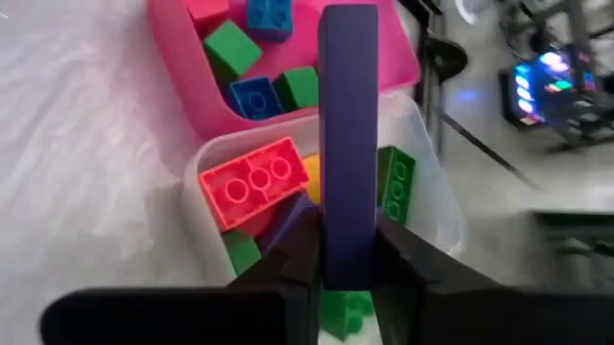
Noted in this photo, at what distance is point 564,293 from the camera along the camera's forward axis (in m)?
0.035

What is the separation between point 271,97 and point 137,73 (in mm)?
87

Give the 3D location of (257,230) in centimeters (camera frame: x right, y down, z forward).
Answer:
(-2.7, 3.2, 17.1)

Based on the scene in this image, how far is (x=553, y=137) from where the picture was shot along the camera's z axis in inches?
125.84

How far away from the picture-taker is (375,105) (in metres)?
0.079

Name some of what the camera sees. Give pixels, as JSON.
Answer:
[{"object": "clear tray", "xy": [434, 206]}]

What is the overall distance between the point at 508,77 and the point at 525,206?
1147mm

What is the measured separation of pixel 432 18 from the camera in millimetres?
410

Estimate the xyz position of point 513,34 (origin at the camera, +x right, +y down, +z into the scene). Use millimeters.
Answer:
(2138, -1435, 3190)

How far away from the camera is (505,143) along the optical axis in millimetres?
2568

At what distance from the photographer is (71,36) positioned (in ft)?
0.591

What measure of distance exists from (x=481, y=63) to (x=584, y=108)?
0.954 metres

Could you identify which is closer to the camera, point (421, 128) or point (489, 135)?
point (421, 128)

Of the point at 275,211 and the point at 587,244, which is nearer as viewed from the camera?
the point at 275,211

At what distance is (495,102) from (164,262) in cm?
307.0

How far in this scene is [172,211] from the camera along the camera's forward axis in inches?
7.54

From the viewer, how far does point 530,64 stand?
2679 mm
